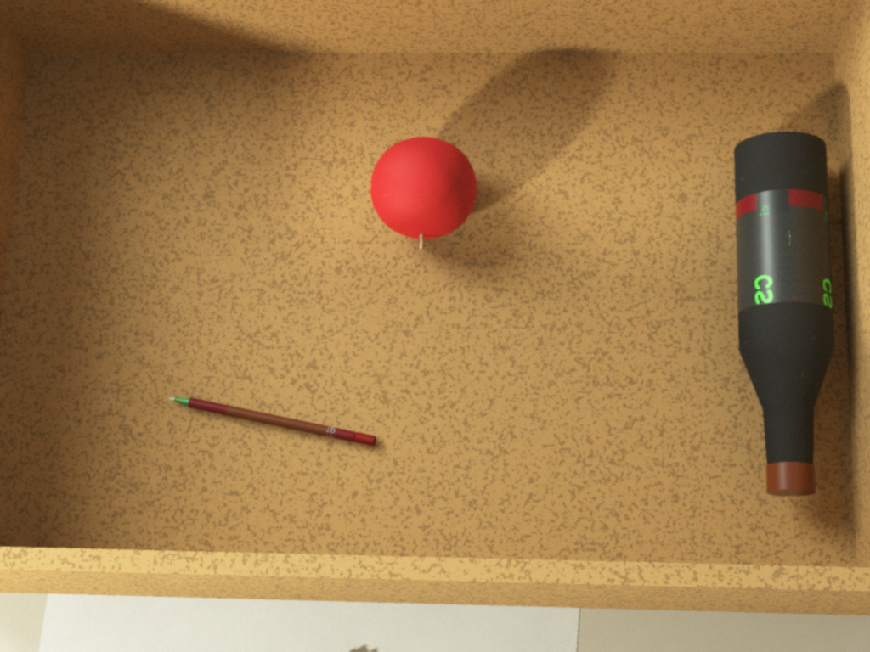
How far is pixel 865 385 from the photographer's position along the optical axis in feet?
2.988

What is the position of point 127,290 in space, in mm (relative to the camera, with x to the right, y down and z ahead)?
(-213, -24, 1010)

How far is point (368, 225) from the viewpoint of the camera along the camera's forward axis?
1.011 meters

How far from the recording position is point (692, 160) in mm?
1007

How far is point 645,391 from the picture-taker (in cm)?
96.7

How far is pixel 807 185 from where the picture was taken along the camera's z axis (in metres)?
0.937

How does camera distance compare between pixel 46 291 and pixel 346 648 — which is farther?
pixel 46 291

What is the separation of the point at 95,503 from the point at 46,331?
12.7 centimetres

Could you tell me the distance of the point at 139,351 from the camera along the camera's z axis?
99.8 centimetres

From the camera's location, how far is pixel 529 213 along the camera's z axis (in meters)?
1.005

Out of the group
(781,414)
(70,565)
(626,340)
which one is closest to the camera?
(70,565)

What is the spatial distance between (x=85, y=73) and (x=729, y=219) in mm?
471

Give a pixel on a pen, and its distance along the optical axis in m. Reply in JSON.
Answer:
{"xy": [278, 420], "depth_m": 0.971}

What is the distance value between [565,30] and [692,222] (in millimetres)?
158

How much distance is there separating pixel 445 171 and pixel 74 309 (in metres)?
0.278

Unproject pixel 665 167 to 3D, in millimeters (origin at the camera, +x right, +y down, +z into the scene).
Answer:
(159, -109, 1007)

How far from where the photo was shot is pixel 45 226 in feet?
3.368

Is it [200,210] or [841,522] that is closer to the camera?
[841,522]
